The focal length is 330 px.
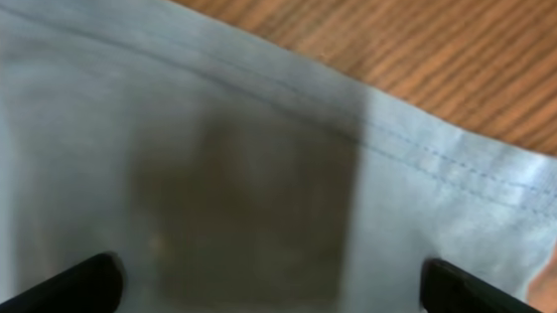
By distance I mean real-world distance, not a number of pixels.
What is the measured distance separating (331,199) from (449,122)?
40mm

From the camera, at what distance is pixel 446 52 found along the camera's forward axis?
91 mm

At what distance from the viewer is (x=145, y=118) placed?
0.095m

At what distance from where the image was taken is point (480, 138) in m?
0.094

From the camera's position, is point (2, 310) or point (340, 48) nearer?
point (2, 310)

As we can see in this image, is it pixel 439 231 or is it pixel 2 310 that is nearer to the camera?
pixel 2 310

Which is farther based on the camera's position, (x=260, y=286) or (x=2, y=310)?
(x=260, y=286)

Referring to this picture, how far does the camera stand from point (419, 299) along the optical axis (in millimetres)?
101

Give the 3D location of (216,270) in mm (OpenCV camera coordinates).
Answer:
(-19, 35, 101)

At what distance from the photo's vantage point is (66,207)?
9.9 cm

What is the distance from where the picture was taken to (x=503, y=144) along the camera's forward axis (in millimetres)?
94

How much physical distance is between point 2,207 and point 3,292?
0.094ft

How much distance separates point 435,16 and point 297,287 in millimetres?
88

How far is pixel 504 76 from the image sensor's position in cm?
9.2

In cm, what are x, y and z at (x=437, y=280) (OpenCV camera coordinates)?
(4.4, 3.4, 9.0)

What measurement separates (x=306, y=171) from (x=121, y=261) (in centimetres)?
6.5

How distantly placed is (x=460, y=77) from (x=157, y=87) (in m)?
0.086

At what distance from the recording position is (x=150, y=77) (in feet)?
0.307

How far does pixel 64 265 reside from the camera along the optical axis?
4.02 inches

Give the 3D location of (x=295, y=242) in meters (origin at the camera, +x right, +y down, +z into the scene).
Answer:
(0.005, 0.026, 0.099)

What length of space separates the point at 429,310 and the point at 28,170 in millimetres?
127
